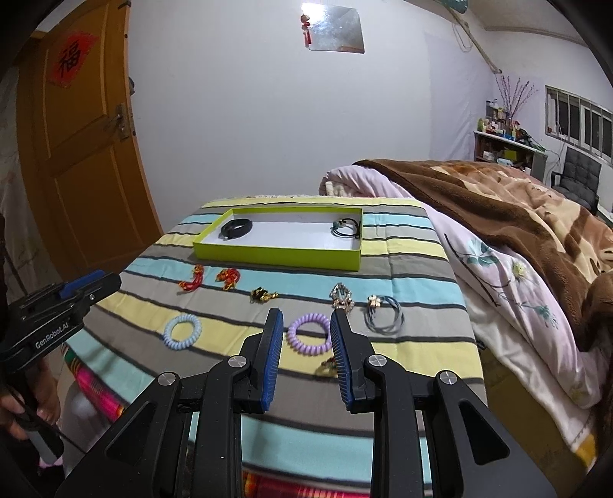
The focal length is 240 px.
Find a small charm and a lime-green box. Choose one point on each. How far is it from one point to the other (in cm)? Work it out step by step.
Small charm: pixel (260, 294), depth ~ 29.2 cm
Lime-green box: pixel (294, 236), depth ~ 42.3 cm
Offset in the image plane ~ 9.3 cm
Depth offset = 42.3 - 29.2 = 13.1 cm
Straight-line distance = sqrt(offset in the image plane**2 + depth offset**2) = sqrt(9.3**2 + 13.1**2) = 16.1 cm
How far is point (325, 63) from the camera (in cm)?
109.3
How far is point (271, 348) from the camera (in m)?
0.09
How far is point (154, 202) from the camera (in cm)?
126.4
